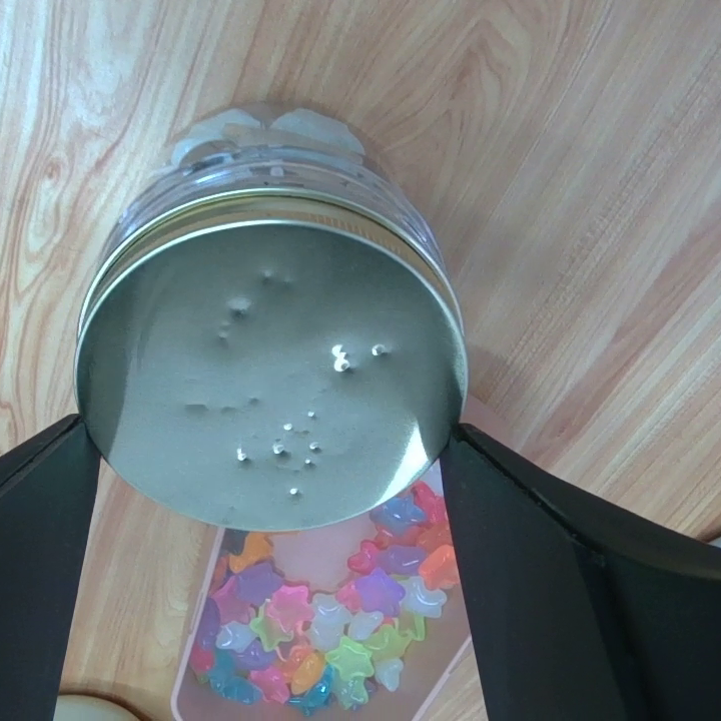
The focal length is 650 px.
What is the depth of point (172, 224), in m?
0.120
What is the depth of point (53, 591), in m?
0.111
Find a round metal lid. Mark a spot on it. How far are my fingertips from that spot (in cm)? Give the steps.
Where the fingertips would meet: at (272, 433), depth ≈ 14.9 cm
Round metal lid: at (271, 379), depth ≈ 12.8 cm
Forward = object depth - fingertip depth = 12.8 - 14.9 = -2.1 cm
Right of the fingertips ≈ 0.0 cm
Down from the fingertips ≈ -1.3 cm
Total distance = √(forward² + right² + down²) = √((-2.1)² + 0.0² + (-1.3)²) = 2.5 cm
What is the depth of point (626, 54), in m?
0.167
